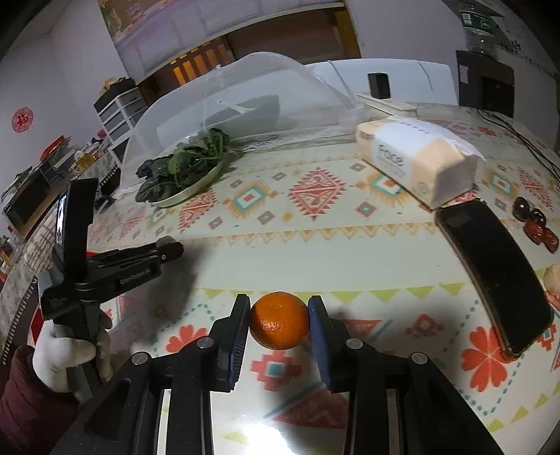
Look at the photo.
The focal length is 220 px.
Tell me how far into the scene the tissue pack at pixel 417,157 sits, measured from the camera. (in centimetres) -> About 17.7 cm.
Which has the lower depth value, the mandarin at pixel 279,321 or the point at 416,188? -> The mandarin at pixel 279,321.
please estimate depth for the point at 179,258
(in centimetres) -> About 25.0 cm.
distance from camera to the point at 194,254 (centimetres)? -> About 24.7 cm.
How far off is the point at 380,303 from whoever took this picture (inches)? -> About 5.8 in.
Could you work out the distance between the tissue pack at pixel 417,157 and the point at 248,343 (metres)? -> About 0.225 m.
